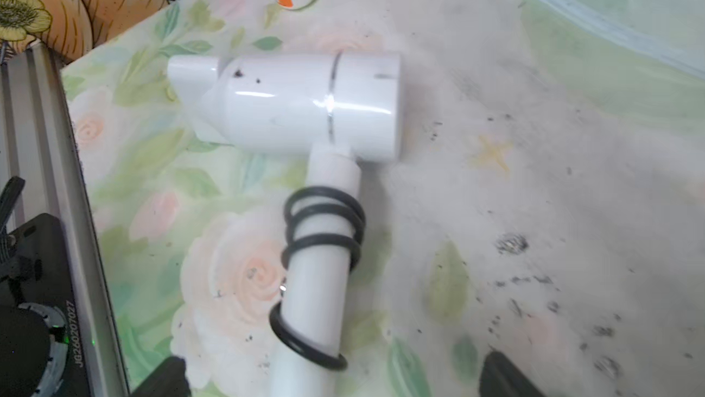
remaining end effector advance to the white plastic hair dryer near <310, 105>: 0.141 m.
the white plastic hair dryer near <310, 105> left/right from fingers: Left by 0.013 m.
Up/down (gripper camera) from the gripper axis to the white plastic hair dryer near <310, 105>: Up.
